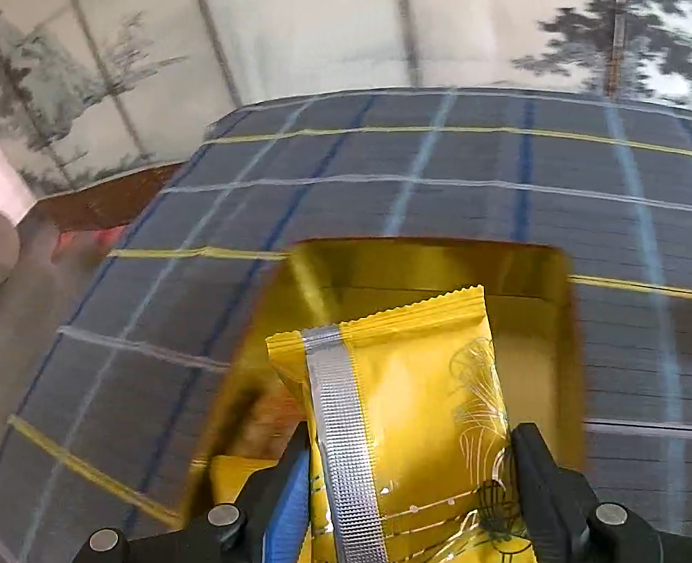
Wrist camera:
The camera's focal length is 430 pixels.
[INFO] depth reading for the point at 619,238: 279 millimetres.
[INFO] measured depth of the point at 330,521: 94 millimetres.
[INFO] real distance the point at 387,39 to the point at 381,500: 1054 millimetres.
